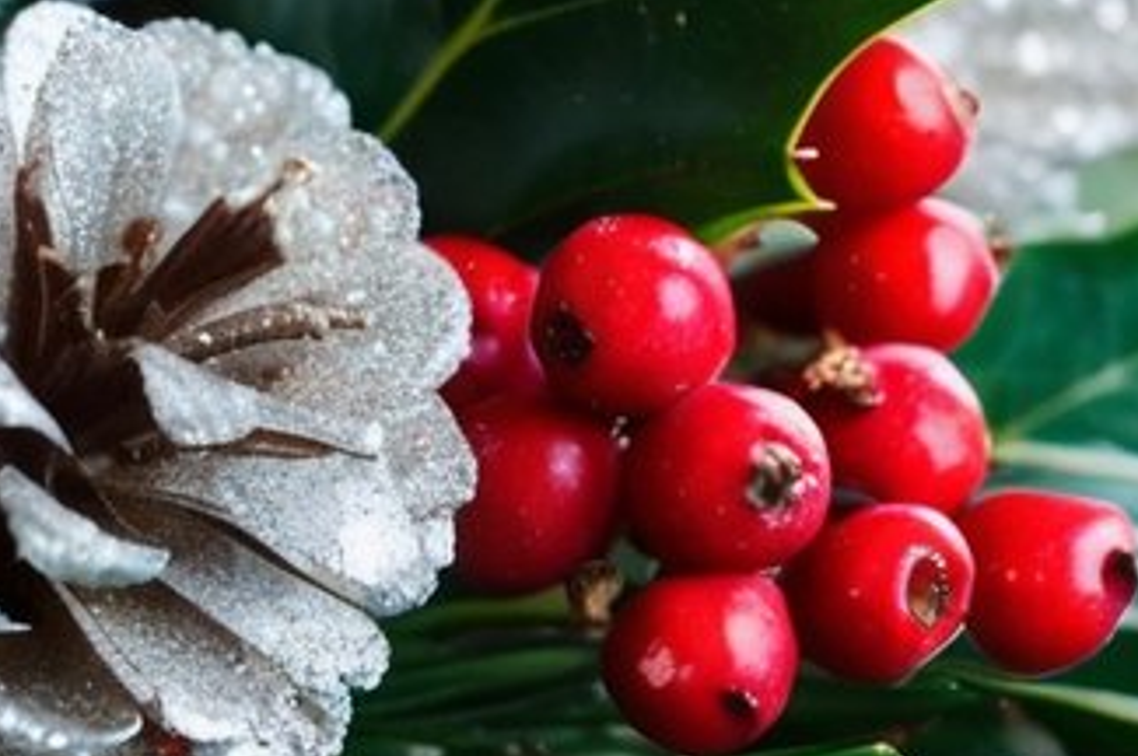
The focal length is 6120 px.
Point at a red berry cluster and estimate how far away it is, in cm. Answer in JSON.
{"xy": [775, 432], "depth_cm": 45.2}
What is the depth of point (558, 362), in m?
0.458
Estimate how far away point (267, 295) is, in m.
0.445
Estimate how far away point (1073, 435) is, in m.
0.520
